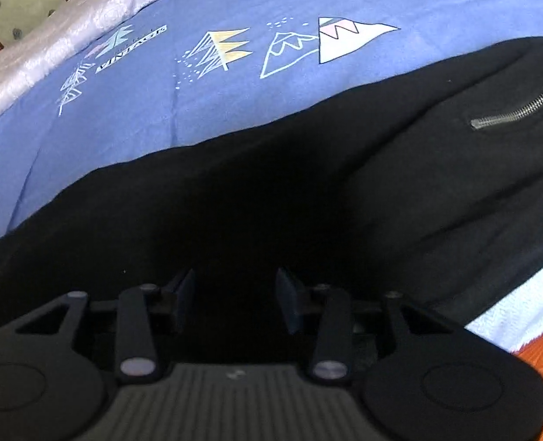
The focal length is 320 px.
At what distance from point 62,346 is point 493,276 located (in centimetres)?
16.0

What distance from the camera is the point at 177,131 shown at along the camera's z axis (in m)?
0.292

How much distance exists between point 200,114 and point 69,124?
263 millimetres

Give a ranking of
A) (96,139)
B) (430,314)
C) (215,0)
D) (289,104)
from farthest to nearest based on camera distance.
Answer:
(215,0) > (96,139) > (289,104) > (430,314)

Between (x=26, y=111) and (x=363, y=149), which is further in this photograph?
(x=26, y=111)

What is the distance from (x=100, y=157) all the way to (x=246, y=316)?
0.896 feet

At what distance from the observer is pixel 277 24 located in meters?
0.347

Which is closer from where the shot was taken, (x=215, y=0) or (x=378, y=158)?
(x=378, y=158)

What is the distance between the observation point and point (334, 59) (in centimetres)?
26.9

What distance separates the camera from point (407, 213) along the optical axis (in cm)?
14.6

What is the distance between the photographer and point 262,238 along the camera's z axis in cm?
15.9

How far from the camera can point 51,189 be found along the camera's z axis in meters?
0.328

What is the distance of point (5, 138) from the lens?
1.799 ft

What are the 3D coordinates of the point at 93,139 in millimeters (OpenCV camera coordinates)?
(-214, -97, 350)

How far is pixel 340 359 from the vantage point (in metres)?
0.064

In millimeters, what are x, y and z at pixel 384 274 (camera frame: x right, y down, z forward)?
(50, 24, 138)

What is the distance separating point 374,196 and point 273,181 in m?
0.052
